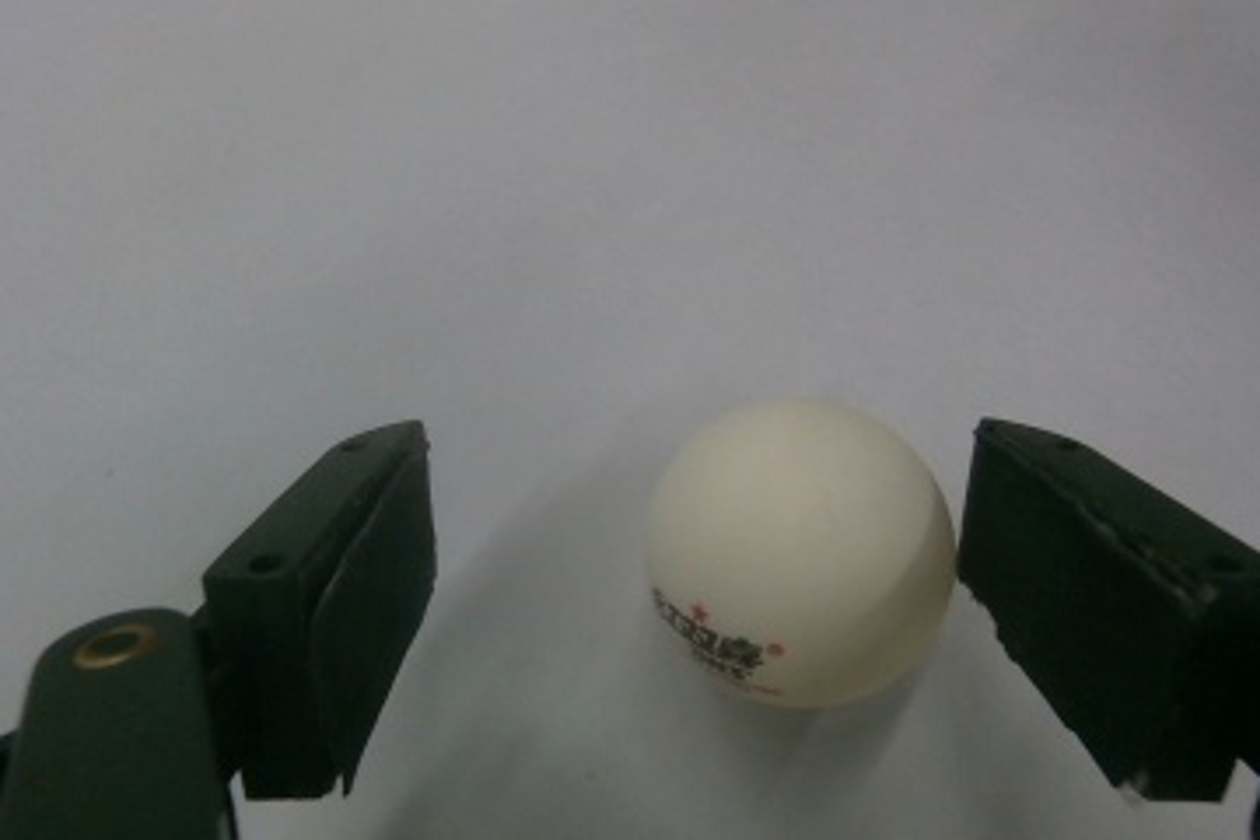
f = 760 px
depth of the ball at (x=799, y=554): 8.4 cm
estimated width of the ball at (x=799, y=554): 3.9 cm
